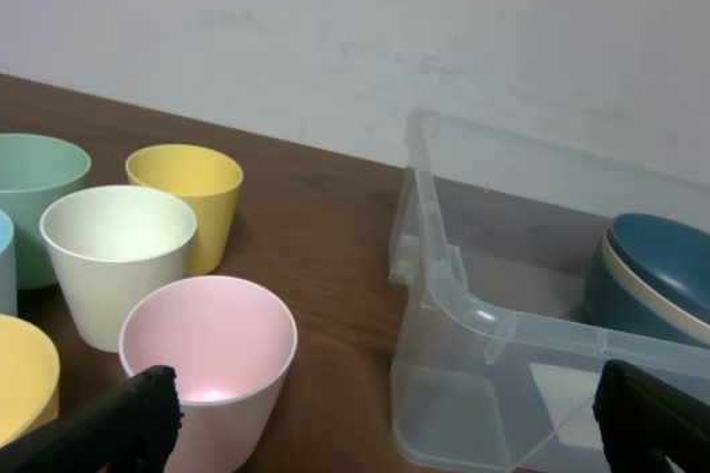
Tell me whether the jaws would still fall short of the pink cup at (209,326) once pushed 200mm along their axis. Nope
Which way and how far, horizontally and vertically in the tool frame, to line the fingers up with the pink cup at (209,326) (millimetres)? Left by 92mm, then down by 79mm
